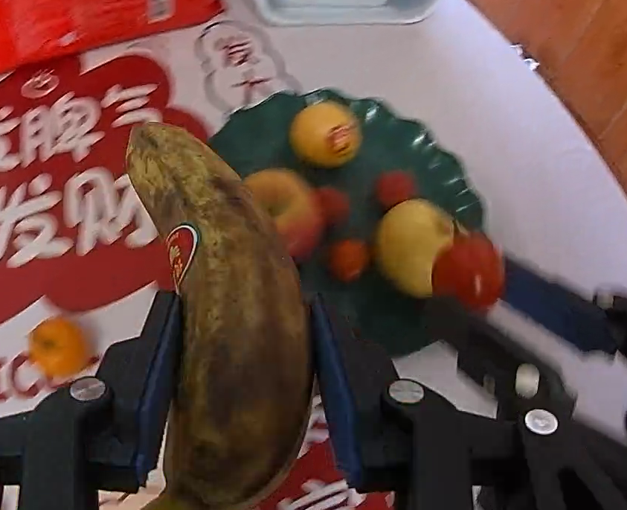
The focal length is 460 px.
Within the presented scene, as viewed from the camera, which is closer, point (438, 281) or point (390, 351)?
point (438, 281)

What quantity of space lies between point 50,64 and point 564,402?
486mm

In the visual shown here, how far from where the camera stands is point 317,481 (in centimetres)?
27.6

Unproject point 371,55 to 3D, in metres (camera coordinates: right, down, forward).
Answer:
(0.071, -0.221, 0.481)

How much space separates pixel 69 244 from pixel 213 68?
0.229 meters

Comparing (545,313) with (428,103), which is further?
(428,103)

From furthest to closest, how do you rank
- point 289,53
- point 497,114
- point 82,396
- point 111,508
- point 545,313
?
point 497,114 → point 289,53 → point 111,508 → point 545,313 → point 82,396

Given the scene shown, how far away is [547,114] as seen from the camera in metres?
0.514

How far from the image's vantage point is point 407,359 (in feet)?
1.077

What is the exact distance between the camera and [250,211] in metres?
0.126

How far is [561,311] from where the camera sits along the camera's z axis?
139 mm

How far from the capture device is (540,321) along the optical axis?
0.484 ft

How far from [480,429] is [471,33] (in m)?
0.618

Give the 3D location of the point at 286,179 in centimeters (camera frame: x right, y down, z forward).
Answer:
(-1.7, -4.9, 29.7)

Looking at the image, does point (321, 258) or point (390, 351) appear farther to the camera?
point (321, 258)

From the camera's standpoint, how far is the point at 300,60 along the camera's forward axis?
1.476ft

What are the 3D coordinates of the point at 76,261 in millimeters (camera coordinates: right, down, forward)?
(-170, 9, 301)

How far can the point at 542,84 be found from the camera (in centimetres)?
54.5

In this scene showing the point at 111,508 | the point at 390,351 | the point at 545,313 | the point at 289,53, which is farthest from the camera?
the point at 289,53

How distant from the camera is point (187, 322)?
108 millimetres

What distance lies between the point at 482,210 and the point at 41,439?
36.8cm

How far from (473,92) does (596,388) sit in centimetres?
35.0

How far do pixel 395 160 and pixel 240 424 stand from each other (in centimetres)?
33.6
